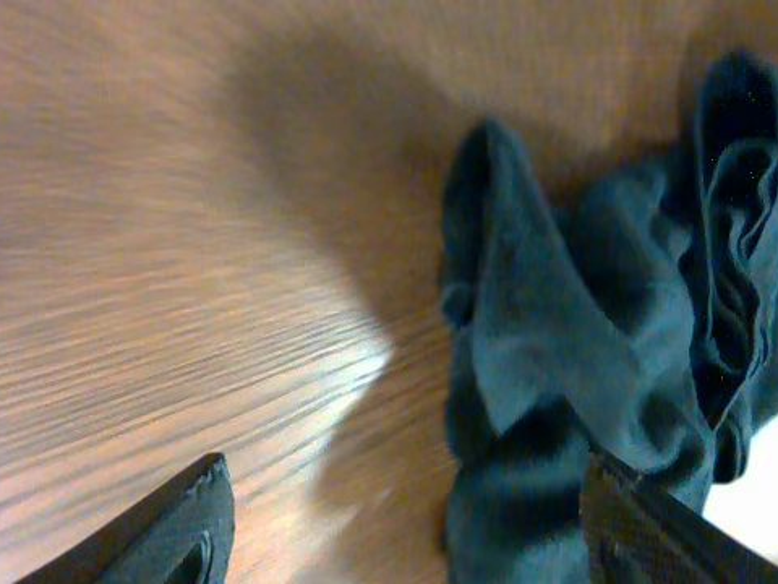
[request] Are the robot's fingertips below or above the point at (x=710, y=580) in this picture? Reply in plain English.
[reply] The robot's fingertips appear above the point at (x=710, y=580) in the picture.
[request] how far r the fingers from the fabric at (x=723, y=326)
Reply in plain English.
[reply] Measured at the fingertips, my distance to the fabric at (x=723, y=326) is 16.0cm.
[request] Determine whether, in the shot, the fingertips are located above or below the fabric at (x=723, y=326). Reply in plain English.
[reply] In the shot, the fingertips are below the fabric at (x=723, y=326).
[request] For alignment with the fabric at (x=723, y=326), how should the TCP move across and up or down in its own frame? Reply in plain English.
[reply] To center the fabric at (x=723, y=326) on the tool axis, the gripper moves 12.0cm right and 2.7cm down.
